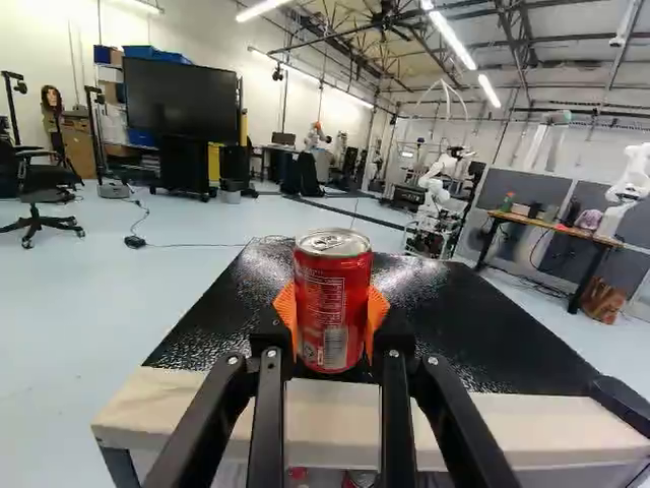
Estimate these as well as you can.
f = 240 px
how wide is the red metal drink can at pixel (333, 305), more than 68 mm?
no
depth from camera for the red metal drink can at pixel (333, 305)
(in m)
The depth is 0.169 m.
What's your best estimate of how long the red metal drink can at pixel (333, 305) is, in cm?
11.0 cm end to end.
